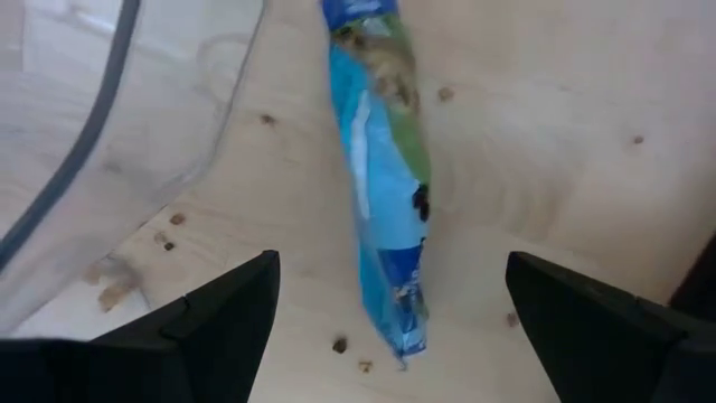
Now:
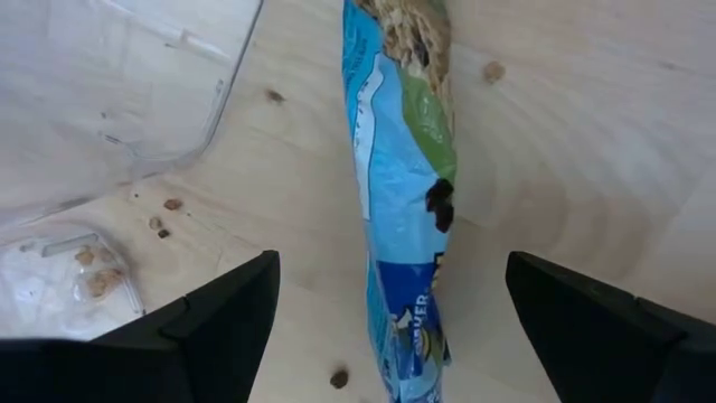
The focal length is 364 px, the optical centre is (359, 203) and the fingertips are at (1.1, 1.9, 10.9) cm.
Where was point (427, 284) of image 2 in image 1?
[417, 261]
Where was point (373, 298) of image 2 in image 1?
[368, 278]
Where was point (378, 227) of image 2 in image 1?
[378, 224]
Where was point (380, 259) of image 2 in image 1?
[380, 247]
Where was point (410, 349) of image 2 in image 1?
[408, 311]
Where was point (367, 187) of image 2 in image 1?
[365, 194]
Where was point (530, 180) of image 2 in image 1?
[477, 173]
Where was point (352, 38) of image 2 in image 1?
[340, 75]
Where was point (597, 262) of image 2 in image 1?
[527, 228]
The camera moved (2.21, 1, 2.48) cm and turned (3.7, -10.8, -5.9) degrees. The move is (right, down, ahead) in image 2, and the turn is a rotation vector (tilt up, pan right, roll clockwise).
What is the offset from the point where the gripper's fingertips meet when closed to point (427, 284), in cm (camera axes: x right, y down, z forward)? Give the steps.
Match in image 1: (417, 261)
Lens distortion: small
With the camera's turn undone = (417, 261) rotated by (-3.7, 10.8, 5.9) degrees = (484, 299)
Parallax in x = 484 - 427 = 57 px
Pixels from centre = 484 - 359 = 125 px
Depth = (focal length * move right - pixels from centre * move ahead) / parallax = (364 * 2.21 - 125 * 2.48) / 57 = (804.44 - 310) / 57 = 494.44 / 57 = 8.7 cm
Right of the camera = (x - centre x) * depth / focal length = (427 - 359) * 8.7 / 364 = 1.6 cm
Down from the camera = (y - centre y) * depth / focal length = (284 - 203) * 8.7 / 364 = 1.9 cm
From the fingertips = (right, down, depth) - fingertips = (1.6, 1.9, 8.7) - (1.1, 1.9, 10.9) = (0.5, 0.0, -2.2) cm
Would the fingertips close on that exact spot? yes
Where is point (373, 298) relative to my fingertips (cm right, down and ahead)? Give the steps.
Match in image 1: (368, 278)
Lens distortion: small
With the camera's turn undone = (368, 278) rotated by (-3.7, 10.8, 5.9) degrees = (429, 309)
Parallax in x = 429 - 373 = 56 px
Pixels from centre = 429 - 359 = 70 px
Depth = (focal length * move right - pixels from centre * move ahead) / parallax = (364 * 2.21 - 70 * 2.48) / 56 = (804.44 - 173.6) / 56 = 630.84 / 56 = 11.3 cm
Right of the camera = (x - centre x) * depth / focal length = (373 - 359) * 11.3 / 364 = 0.4 cm
Down from the camera = (y - centre y) * depth / focal length = (298 - 203) * 11.3 / 364 = 2.9 cm
From the fingertips = (right, down, depth) - fingertips = (0.4, 2.9, 11.3) - (1.1, 1.9, 10.9) = (-0.7, 1.0, 0.4) cm
Would the fingertips close on that exact spot? maybe
